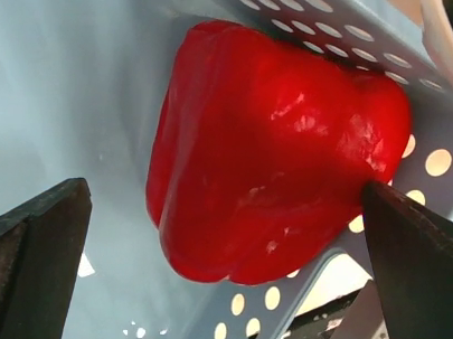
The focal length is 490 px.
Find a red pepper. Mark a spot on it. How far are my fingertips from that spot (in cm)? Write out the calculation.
Where the fingertips would meet: at (221, 195), depth ≈ 14.9 cm
Red pepper: at (284, 126), depth ≈ 13.1 cm
Ahead = object depth − fingertip depth = 13.1 − 14.9 = -1.8 cm
Right of the fingertips ≈ 1.7 cm
Down from the fingertips ≈ -2.1 cm
Distance = √(ahead² + right² + down²) = √((-1.8)² + 1.7² + (-2.1)²) = 3.2 cm
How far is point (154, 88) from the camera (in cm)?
18.5
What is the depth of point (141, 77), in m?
0.182
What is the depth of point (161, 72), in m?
0.183
